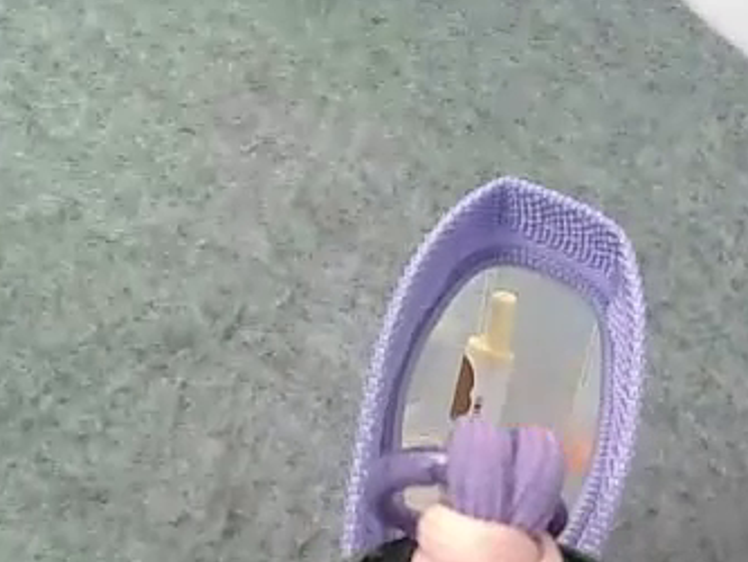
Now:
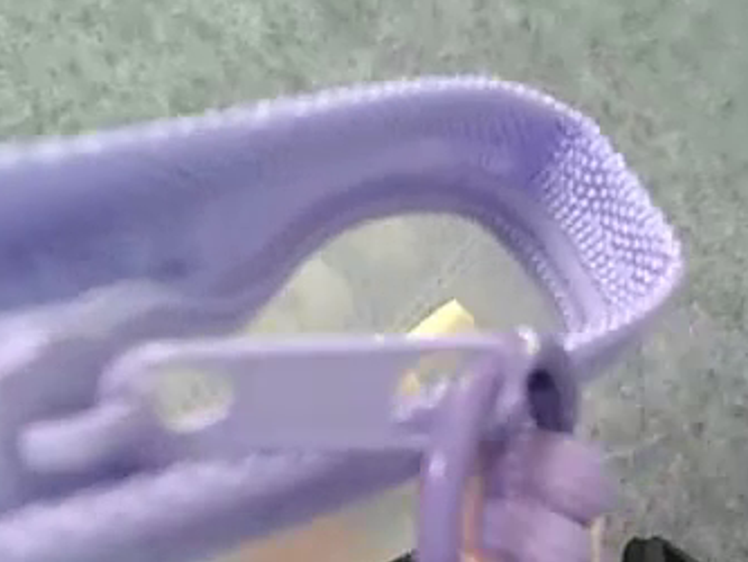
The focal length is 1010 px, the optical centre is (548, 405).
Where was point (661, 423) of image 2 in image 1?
[621, 513]
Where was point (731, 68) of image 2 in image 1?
[641, 234]
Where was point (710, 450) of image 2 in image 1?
[664, 530]
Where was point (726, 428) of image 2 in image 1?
[675, 511]
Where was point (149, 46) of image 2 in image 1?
[183, 270]
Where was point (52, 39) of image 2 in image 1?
[109, 273]
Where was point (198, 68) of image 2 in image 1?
[222, 282]
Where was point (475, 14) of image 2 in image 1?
[432, 216]
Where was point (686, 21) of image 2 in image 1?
[601, 203]
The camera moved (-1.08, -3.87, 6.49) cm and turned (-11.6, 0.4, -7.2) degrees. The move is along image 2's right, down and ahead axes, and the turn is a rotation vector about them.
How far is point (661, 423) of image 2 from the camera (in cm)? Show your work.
Same point in image 1: (621, 513)
Lens distortion: small
Corrected for the turn = (621, 513) rotated by (11.6, -0.4, 7.2) degrees = (613, 316)
Disparity in y = 316 - 423 = -107 px
Pixels from centre = 316 - 405 = -89 px
Depth = (focal length * move down - pixels from centre * move ahead) / disparity = (1010 * (-3.87) - (-89) * 6.49) / (-107) = (-3908.7 - (-577.61)) / (-107) = -3331.09 / (-107) = 31.1 cm
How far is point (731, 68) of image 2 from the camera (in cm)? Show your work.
Same point in image 1: (641, 234)
Lens distortion: small
Corrected for the turn = (641, 234) rotated by (11.6, -0.4, 7.2) degrees = (674, 28)
Disparity in x = 674 - 731 = -57 px
Pixels from centre = 674 - 548 = 126 px
Depth = (focal length * move right - pixels from centre * move ahead) / disparity = (1010 * (-1.08) - 126 * 6.49) / (-57) = (-1090.8 - 817.74) / (-57) = -1908.54 / (-57) = 33.5 cm
